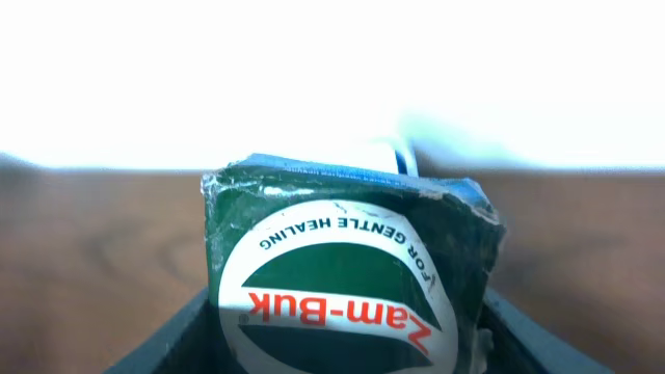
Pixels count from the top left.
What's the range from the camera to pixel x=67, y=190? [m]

Around 0.403m.

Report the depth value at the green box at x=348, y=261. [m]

That's 0.063m.

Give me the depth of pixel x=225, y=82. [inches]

That's 9.6in.

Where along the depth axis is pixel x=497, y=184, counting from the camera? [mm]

Approximately 311mm.

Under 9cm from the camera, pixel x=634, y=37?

no

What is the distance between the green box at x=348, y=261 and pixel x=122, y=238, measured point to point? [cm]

I get 36.5cm.

